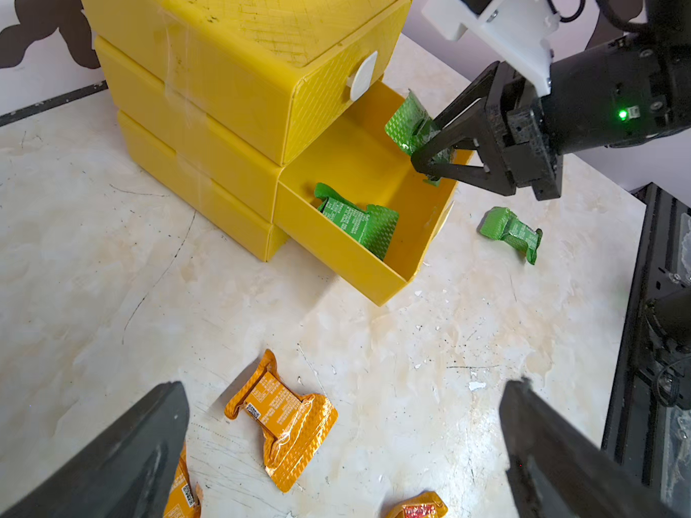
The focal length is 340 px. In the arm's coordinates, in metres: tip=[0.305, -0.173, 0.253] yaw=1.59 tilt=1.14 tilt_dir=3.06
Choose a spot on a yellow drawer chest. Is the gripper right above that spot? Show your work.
Yellow drawer chest: at (234, 13)
Where the gripper would land: (275, 460)
Error right in the image ≈ -0.067 m
Error up in the image ≈ 0.217 m
Image right, in the arm's axes = (cos(yaw), sin(yaw)) = (cos(1.59), sin(1.59)) = (-0.019, 1.000)
Image up, in the arm's axes = (-sin(yaw), cos(yaw)) = (-1.000, -0.019)
Move = error right · image right + error up · image up = -0.067 · (-0.019, 1.000) + 0.217 · (-1.000, -0.019) = (-0.216, -0.071) m
Goal = tip + move = (0.305, -0.173) + (-0.216, -0.071) = (0.089, -0.244) m
Length of the move = √((-0.216)² + (-0.071)²) = 0.227 m
Lined up (within 0.02 m)? 0.227 ≥ 0.02, so no
